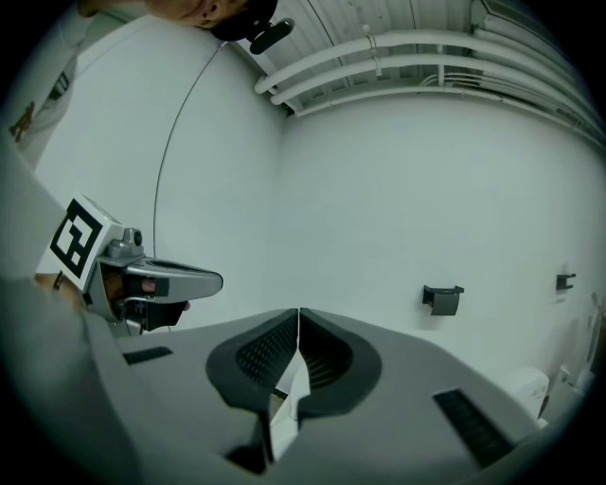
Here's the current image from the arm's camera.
1. Could you tell me how far apart point (245, 115) and point (297, 359) really are?
1861 mm
2. how far away is point (387, 274) from the camera in this shot
687 mm
3. What is the depth value of point (346, 161)?
916 mm
4. How far does point (231, 138) lie from the point of view of this shot?
794 mm
